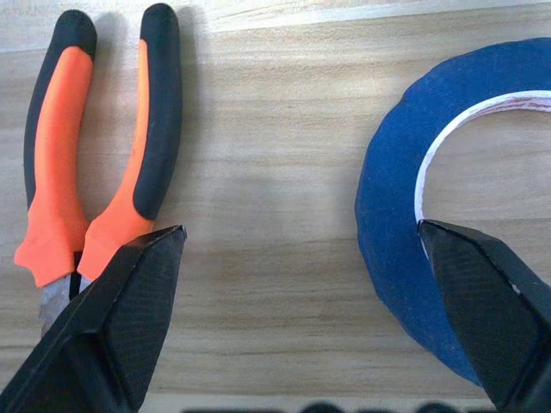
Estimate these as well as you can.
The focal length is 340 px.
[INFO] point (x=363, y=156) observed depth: 0.121 m
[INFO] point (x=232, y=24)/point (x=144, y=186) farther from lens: point (x=232, y=24)
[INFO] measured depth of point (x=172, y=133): 0.116 m
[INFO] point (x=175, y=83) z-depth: 0.118 m
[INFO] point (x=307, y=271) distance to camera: 0.118 m
